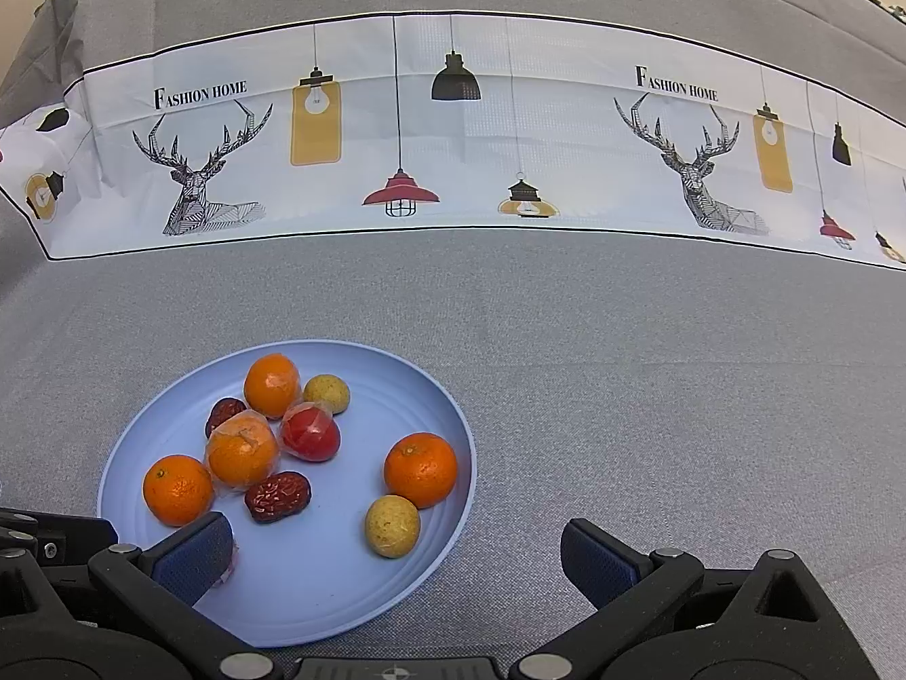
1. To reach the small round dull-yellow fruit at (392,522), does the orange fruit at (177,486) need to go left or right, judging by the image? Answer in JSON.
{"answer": "right"}
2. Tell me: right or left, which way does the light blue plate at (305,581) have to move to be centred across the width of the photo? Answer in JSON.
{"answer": "right"}
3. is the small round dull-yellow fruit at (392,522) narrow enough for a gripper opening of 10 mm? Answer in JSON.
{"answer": false}
